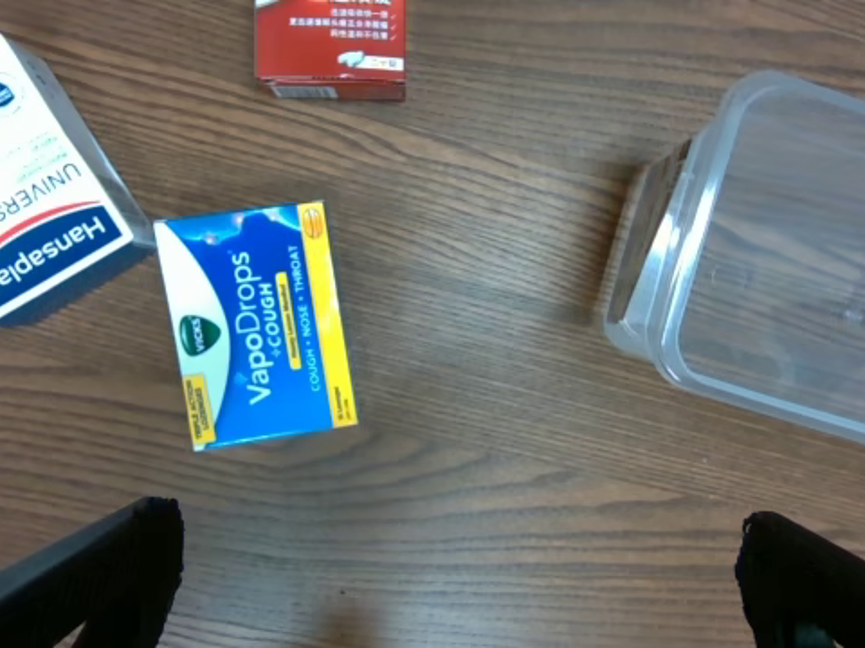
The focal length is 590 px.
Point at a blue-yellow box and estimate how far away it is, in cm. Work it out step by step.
Position in the image: (245, 260)
Opposite edges: (238, 211), (273, 437)
Span in pixels = sqrt((273 - 238)^2 + (437 - 211)^2) = 229 px
True span: about 11.0 cm
Distance = focal length * true span / span in pixels = 590 * 11.0 / 229 = 28.3 cm
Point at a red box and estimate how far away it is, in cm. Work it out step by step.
Position in the image: (330, 42)
Opposite edges: (256, 50), (404, 50)
Span in pixels = 404 - 256 = 148 px
True span: about 6.9 cm
Distance = focal length * true span / span in pixels = 590 * 6.9 / 148 = 27.5 cm
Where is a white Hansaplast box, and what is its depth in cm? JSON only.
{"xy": [0, 182], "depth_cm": 25.8}
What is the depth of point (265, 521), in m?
0.314
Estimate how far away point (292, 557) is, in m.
0.317
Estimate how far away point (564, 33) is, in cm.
31.9
